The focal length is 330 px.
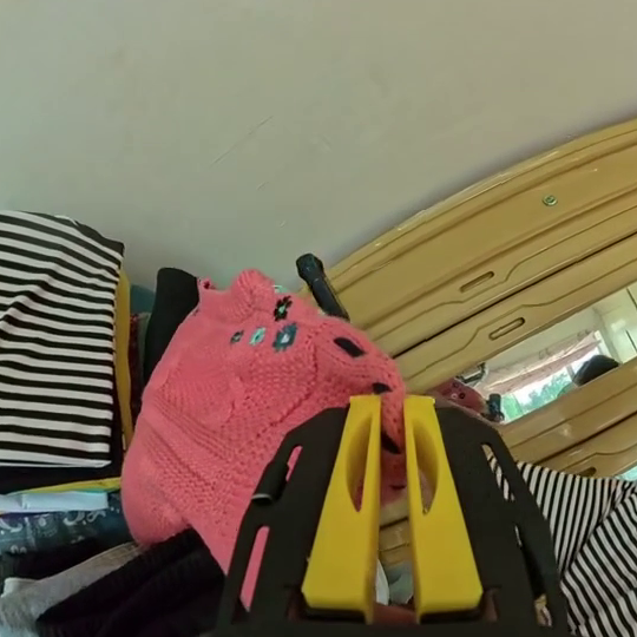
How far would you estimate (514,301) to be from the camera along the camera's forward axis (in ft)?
2.232

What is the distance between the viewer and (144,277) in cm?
85.0

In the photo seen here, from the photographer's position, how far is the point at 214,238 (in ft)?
2.743

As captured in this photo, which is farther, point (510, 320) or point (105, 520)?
point (510, 320)

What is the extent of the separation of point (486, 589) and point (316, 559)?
38 mm

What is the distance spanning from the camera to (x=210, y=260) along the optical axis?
0.886 metres

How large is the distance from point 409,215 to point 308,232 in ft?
0.951

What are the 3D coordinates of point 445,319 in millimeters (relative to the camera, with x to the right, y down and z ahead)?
(291, -7, 740)

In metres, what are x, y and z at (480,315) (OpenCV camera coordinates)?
(0.366, -0.020, 0.707)

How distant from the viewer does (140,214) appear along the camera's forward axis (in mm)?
702

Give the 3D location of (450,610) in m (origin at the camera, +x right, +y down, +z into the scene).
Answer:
(0.024, 0.056, 0.044)

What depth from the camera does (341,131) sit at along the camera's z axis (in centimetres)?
68.4

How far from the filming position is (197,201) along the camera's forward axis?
0.733 metres

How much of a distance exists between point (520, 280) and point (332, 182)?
50.0 centimetres

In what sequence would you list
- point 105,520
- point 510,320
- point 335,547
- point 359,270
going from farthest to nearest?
point 359,270 > point 510,320 > point 105,520 > point 335,547

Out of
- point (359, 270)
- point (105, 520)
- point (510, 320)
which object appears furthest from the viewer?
point (359, 270)

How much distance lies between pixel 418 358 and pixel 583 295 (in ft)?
1.402

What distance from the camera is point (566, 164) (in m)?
0.700

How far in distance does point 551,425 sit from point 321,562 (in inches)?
29.83

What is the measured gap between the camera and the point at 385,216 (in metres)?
0.929

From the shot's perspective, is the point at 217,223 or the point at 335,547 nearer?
the point at 335,547
